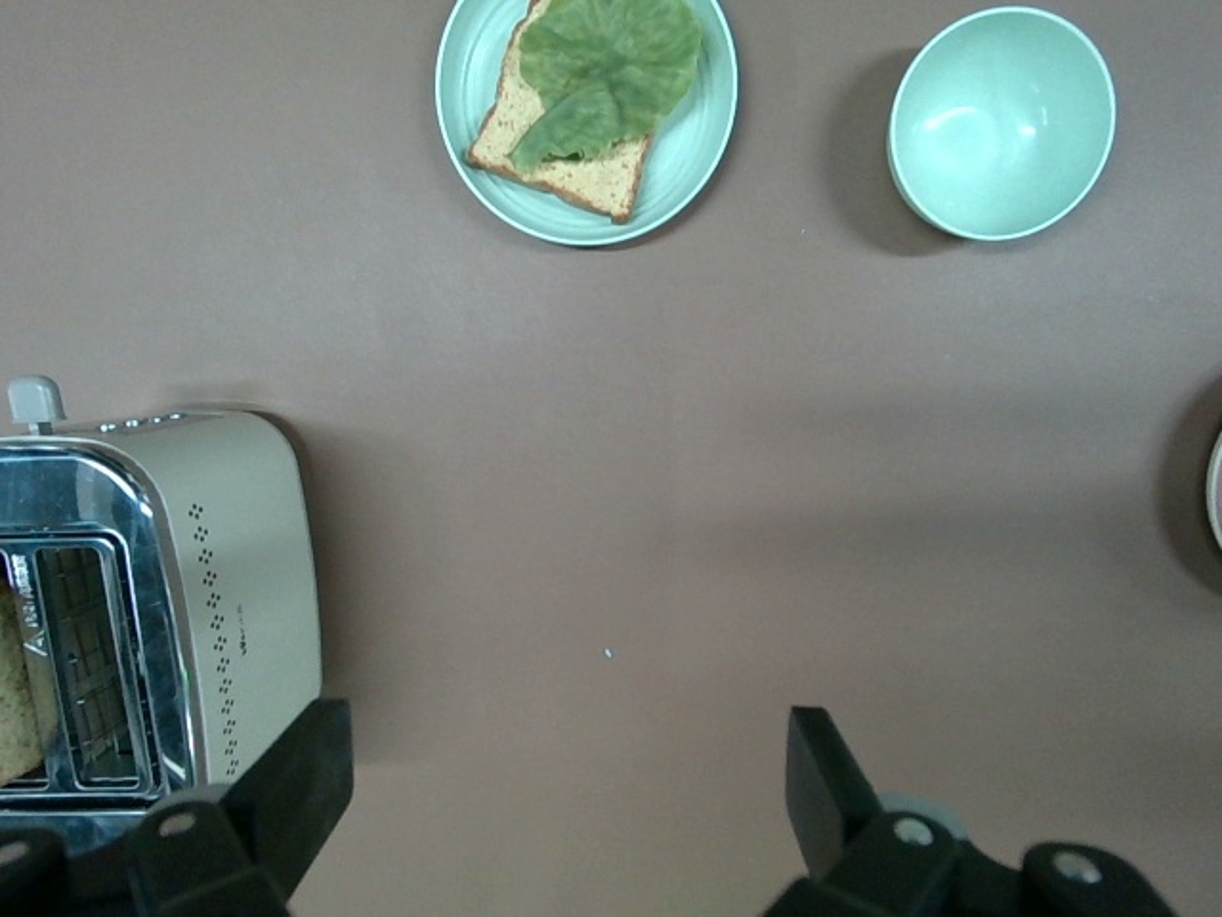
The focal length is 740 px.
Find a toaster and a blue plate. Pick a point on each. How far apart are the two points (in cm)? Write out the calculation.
Toaster: pixel (159, 562), depth ≈ 38.7 cm
Blue plate: pixel (690, 144), depth ≈ 49.7 cm
Difference across the image ≈ 39.5 cm
Depth difference = 49.7 − 38.7 = 11.0 cm
Distance = √(difference across the image² + depth difference²) = √(39.5² + 11.0²) = 41.0 cm
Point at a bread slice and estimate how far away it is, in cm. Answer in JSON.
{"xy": [604, 182], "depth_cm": 49.0}
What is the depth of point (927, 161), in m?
0.488
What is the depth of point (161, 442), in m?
0.422
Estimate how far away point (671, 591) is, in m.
0.556
